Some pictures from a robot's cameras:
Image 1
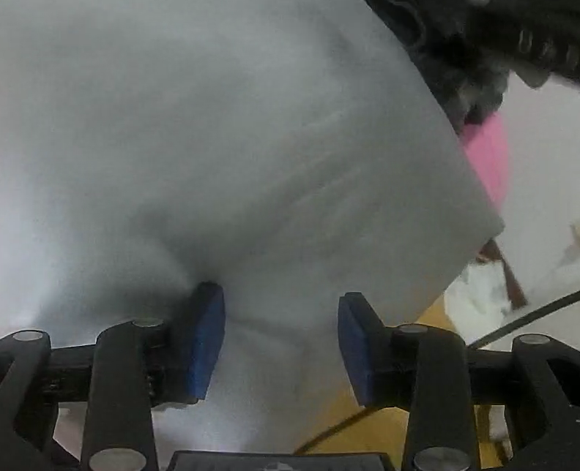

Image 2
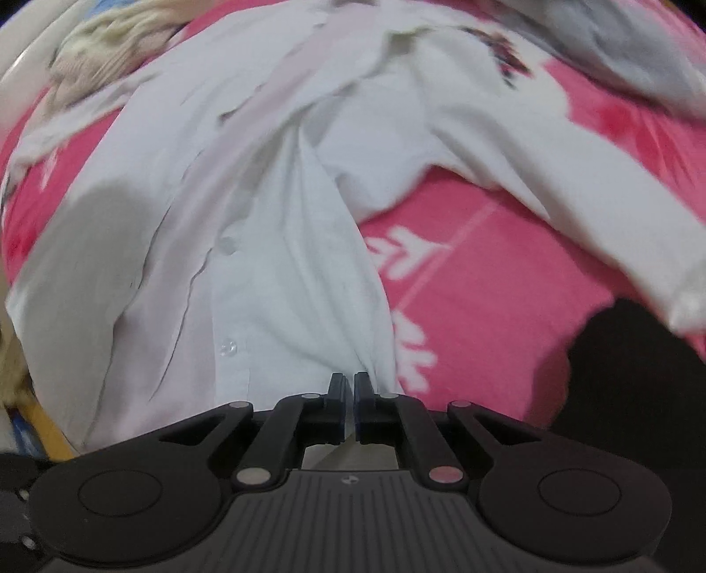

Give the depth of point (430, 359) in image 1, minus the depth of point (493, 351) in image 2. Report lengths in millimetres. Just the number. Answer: -81
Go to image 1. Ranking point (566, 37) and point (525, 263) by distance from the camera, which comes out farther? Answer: point (525, 263)
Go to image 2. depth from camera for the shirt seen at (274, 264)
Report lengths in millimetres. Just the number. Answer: 173
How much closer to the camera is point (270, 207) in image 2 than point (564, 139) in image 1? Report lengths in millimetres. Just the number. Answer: 868
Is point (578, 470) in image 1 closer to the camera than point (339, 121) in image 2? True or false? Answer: true
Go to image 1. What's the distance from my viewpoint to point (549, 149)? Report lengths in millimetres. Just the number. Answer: 1107
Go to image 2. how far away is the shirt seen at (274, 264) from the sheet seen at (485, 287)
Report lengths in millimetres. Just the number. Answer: 122
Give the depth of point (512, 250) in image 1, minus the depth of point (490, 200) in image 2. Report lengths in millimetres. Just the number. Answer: 1088
